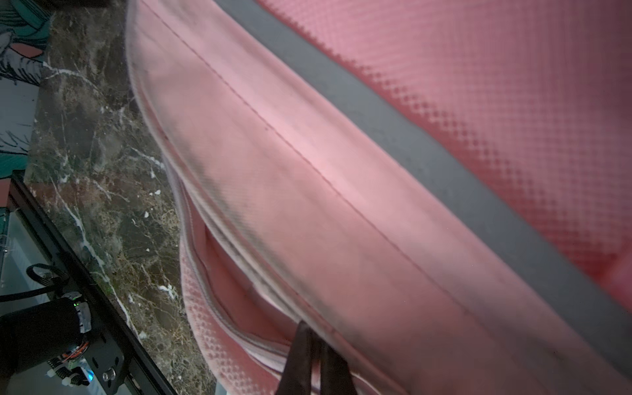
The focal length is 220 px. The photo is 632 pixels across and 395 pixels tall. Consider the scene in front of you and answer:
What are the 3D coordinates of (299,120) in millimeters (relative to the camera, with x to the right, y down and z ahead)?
(-4, -24, 69)

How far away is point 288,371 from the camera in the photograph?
0.07m

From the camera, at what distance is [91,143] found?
29.0cm

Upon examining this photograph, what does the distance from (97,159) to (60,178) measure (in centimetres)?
10.5

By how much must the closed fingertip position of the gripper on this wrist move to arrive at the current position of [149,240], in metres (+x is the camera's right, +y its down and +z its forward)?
(-0.182, -0.013, 0.152)

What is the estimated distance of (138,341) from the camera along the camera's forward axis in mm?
261

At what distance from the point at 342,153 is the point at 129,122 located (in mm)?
300

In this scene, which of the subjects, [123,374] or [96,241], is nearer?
[123,374]

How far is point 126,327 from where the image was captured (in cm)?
27.0

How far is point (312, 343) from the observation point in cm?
8.0

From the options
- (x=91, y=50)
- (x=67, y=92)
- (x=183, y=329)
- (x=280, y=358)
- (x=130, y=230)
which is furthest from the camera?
(x=67, y=92)

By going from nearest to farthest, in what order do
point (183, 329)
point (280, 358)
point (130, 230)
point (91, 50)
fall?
point (280, 358), point (183, 329), point (130, 230), point (91, 50)

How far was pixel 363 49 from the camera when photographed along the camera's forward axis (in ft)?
0.20

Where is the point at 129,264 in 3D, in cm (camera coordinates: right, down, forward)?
(-21.9, 6.6, 26.3)

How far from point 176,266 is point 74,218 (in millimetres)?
217

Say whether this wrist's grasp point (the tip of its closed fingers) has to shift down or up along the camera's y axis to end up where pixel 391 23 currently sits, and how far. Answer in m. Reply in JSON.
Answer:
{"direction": "up", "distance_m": 0.095}

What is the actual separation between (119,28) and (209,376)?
0.37m

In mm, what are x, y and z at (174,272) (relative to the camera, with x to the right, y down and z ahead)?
(-145, 66, 231)

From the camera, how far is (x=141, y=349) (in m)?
0.26

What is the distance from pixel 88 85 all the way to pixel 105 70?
4.2 cm

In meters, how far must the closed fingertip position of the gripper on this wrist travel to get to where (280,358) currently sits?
0.02

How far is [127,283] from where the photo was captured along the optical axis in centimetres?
26.6

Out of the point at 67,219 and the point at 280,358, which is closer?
the point at 280,358

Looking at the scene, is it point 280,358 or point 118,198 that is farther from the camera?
point 118,198

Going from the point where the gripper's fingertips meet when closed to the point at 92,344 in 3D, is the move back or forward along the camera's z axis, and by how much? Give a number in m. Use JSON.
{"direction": "forward", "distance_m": 0.189}

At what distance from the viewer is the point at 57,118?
324mm

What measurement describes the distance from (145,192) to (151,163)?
0.103 feet
